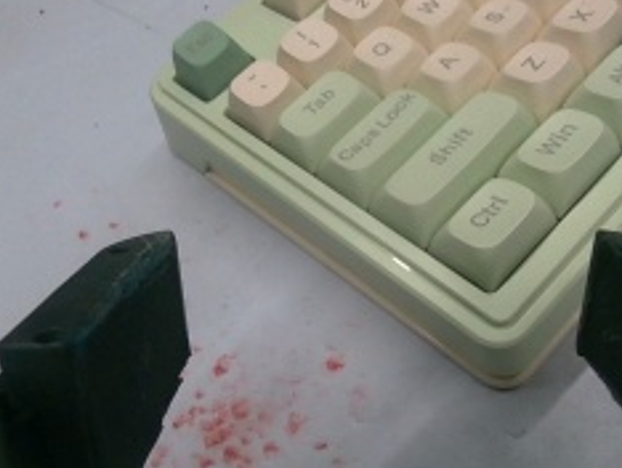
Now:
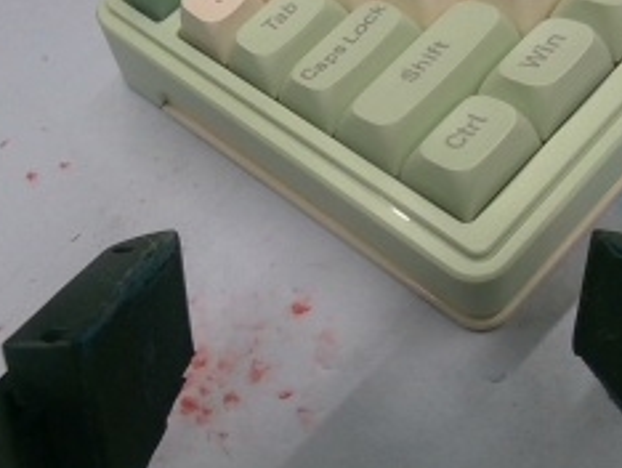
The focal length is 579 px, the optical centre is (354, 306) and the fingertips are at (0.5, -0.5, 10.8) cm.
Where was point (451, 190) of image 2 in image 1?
[476, 264]
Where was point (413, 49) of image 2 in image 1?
[440, 134]
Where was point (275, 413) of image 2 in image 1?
[311, 463]
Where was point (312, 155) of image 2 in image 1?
[346, 226]
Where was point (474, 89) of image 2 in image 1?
[495, 172]
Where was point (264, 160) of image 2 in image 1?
[301, 228]
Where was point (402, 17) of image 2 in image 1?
[430, 105]
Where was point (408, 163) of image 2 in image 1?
[436, 239]
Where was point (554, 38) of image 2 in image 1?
[567, 128]
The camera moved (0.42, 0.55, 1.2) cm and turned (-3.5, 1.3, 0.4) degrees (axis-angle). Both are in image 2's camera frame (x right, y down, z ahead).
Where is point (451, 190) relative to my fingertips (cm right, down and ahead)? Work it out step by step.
Same point in image 1: (476, 264)
Lens distortion: small
With the camera's turn undone = (476, 264) rotated by (3.5, -1.3, -0.4) degrees = (463, 228)
Parallax in y = 228 − 190 = 38 px
Pixels from centre = 228 − 306 = -78 px
Depth = (focal length × move down − pixels from centre × move ahead) ÷ parallax = (579 × 0.55 − (-78) × 1.2) ÷ 38 = (318.45 − (-93.6)) ÷ 38 = 412.05 ÷ 38 = 10.8 cm
Right of the camera = (x − centre x) × depth ÷ focal length = (451 − 354) × 10.8 ÷ 579 = 1.8 cm
Down from the camera = (y − centre y) × depth ÷ focal length = (190 − 306) × 10.8 ÷ 579 = -2.2 cm
Offset = (right, down, depth) − fingertips = (1.8, -2.2, 10.8) − (0.5, -0.5, 10.8) = (1.3, -1.7, 0.0) cm
Would closing now pinch that exact spot? maybe
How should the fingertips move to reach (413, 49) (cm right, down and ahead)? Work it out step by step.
Same point in image 1: (440, 134)
Lens distortion: small
With the camera's turn undone = (440, 134) rotated by (3.5, -1.3, -0.4) degrees = (427, 95)
Parallax in y = 95 − 49 = 46 px
Pixels from centre = 95 − 306 = -211 px
Depth = (focal length × move down − pixels from centre × move ahead) ÷ parallax = (579 × 0.55 − (-211) × 1.2) ÷ 46 = (318.45 − (-253.2)) ÷ 46 = 571.65 ÷ 46 = 12.4 cm
Right of the camera = (x − centre x) × depth ÷ focal length = (413 − 354) × 12.4 ÷ 579 = 1.3 cm
Down from the camera = (y − centre y) × depth ÷ focal length = (49 − 306) × 12.4 ÷ 579 = -5.5 cm
Offset = (right, down, depth) − fingertips = (1.3, -5.5, 12.4) − (0.5, -0.5, 10.8) = (0.8, -5.0, 1.6) cm
Would closing now pinch that exact spot? no
